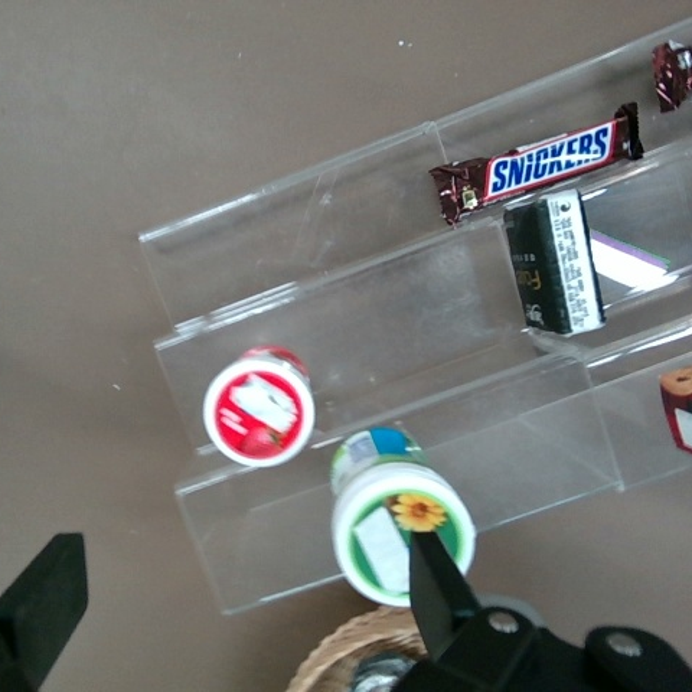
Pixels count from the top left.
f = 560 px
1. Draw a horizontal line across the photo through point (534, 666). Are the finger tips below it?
no
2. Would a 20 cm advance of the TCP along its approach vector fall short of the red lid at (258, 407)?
no
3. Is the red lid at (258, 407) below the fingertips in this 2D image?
no
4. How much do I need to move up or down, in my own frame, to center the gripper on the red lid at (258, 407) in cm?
up by 0.7 cm
